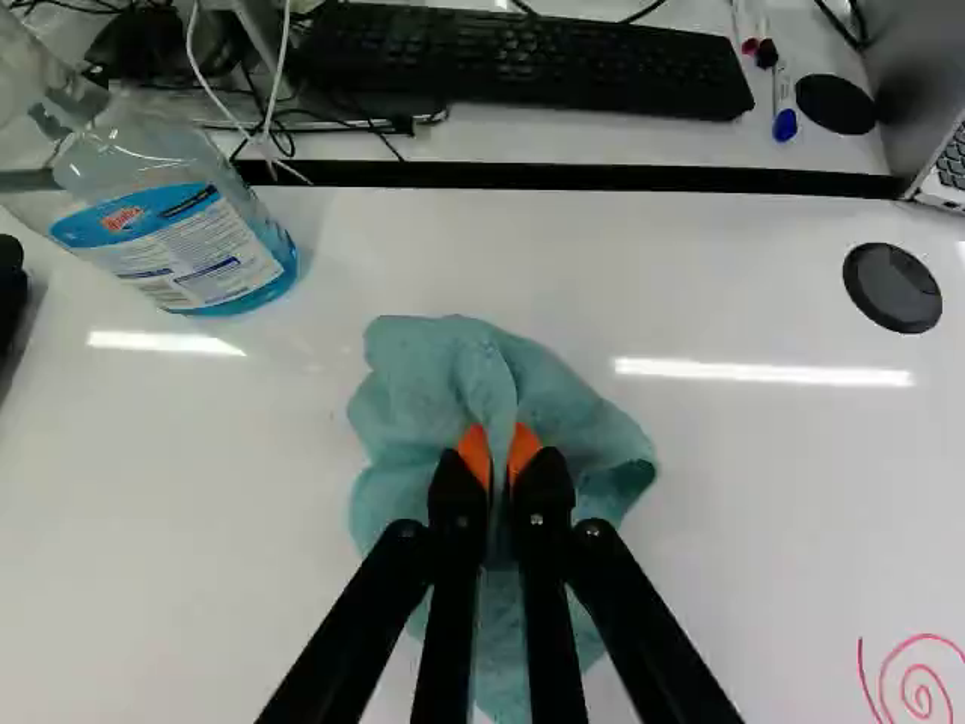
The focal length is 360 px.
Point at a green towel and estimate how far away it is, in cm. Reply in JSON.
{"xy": [450, 373], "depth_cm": 18.4}
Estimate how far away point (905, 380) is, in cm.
27.6
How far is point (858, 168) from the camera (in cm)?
33.9
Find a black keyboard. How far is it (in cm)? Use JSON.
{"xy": [517, 59], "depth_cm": 33.6}
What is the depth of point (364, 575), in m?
0.108
